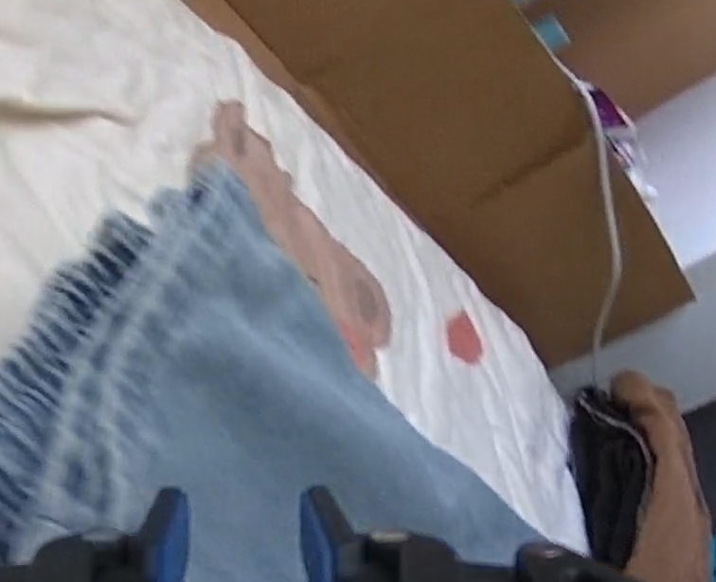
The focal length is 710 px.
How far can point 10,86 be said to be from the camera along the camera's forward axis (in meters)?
0.308

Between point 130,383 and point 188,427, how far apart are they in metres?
0.031

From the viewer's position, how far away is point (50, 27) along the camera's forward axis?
14.47 inches

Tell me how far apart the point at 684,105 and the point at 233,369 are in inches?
35.62

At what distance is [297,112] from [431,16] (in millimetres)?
176

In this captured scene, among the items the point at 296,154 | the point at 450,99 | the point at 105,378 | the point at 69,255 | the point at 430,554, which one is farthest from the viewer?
the point at 450,99

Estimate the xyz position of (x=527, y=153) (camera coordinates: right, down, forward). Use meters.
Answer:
(0.177, -0.142, 0.699)

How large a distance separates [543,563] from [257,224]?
0.788 feet

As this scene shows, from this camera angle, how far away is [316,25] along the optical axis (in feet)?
2.158

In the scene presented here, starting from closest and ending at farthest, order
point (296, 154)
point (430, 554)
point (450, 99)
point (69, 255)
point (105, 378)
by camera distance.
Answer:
point (430, 554), point (105, 378), point (69, 255), point (296, 154), point (450, 99)

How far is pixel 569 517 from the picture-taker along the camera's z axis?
673 millimetres

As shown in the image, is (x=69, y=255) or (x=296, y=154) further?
(x=296, y=154)

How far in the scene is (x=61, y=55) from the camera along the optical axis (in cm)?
36.4

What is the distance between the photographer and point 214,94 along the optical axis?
479mm

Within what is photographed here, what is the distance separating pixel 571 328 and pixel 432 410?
0.325 metres

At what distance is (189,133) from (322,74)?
28.5 centimetres

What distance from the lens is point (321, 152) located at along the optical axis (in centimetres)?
58.5

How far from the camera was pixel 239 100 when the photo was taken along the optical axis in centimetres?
50.1

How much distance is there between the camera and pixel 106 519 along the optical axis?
7.13 inches

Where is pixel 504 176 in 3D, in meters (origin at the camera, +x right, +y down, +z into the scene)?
(0.155, -0.120, 0.718)

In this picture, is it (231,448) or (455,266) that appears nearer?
(231,448)

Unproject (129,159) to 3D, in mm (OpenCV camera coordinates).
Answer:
(-127, -75, 373)

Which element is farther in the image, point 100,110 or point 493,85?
point 493,85
